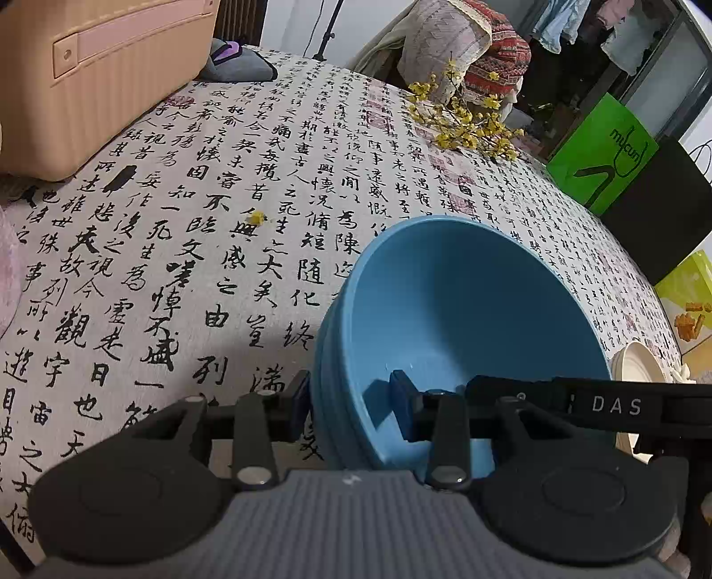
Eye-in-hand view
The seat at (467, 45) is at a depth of 77.1 cm.
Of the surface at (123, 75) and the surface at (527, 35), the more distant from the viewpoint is the surface at (527, 35).
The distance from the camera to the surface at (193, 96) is 33.7 cm.
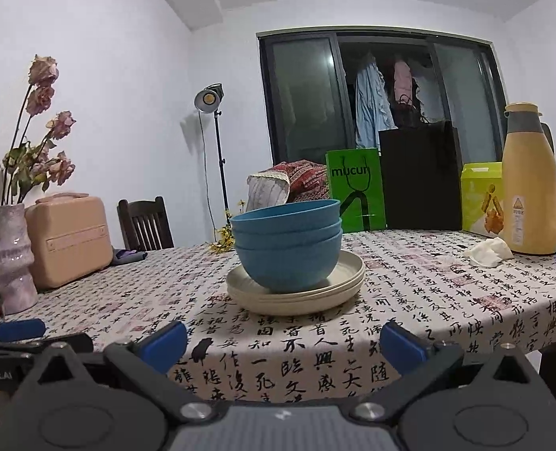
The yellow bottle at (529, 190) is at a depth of 42.8 cm.
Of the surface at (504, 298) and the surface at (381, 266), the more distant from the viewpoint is the surface at (381, 266).
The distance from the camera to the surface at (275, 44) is 235.0 cm.
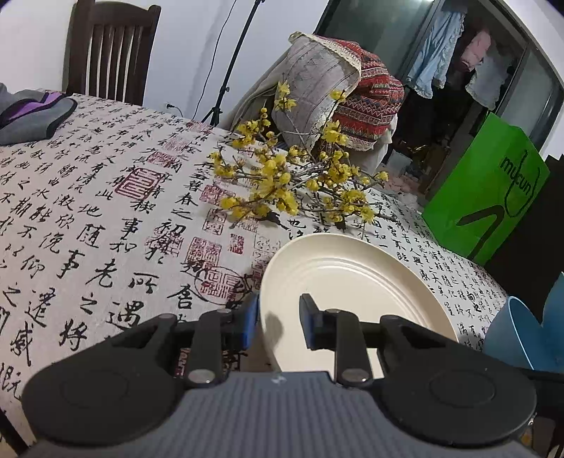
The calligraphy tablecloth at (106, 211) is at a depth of 19.7 cm.
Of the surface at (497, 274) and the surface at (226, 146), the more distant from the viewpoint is the surface at (497, 274).
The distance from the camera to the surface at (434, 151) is 317.6 cm.
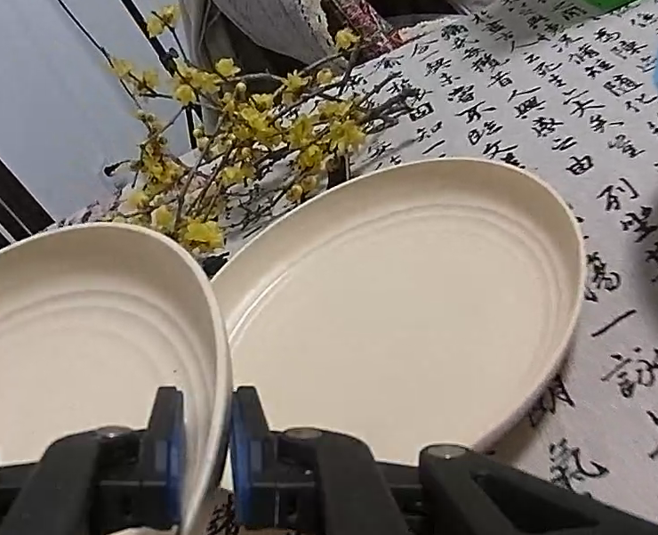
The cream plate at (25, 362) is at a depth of 20.2 cm.
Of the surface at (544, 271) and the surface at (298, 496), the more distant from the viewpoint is the surface at (544, 271).
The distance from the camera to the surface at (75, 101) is 160.1 cm.
